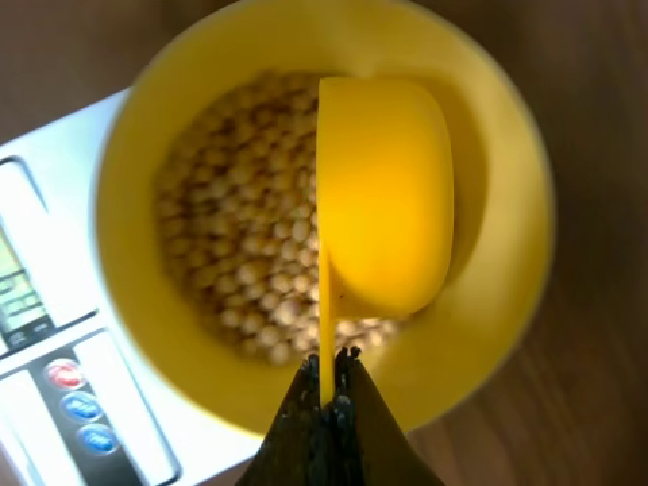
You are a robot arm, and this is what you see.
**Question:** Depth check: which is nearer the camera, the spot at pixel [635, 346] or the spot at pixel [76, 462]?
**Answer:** The spot at pixel [76, 462].

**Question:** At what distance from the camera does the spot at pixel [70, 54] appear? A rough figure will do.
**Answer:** 0.18 meters.

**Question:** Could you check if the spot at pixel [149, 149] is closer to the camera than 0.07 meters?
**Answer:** Nope.

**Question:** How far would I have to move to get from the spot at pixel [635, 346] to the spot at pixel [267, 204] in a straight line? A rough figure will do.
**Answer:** 0.19 meters.

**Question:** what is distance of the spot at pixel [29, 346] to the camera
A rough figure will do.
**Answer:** 0.17 meters.

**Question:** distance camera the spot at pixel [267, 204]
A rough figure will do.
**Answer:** 0.16 meters.

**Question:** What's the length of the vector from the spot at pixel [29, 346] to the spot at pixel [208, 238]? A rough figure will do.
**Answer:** 0.08 meters.

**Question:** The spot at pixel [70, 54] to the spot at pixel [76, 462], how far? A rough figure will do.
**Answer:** 0.17 meters.

